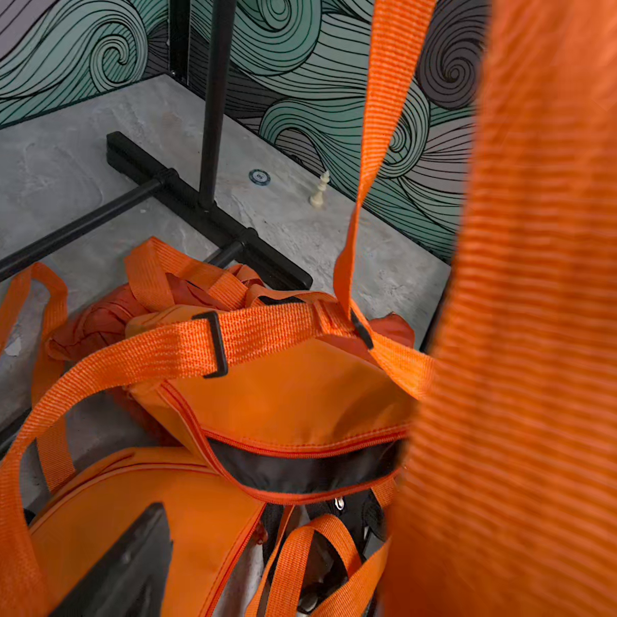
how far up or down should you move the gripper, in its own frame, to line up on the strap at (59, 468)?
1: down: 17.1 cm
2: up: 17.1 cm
1
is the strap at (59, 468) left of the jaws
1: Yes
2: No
1
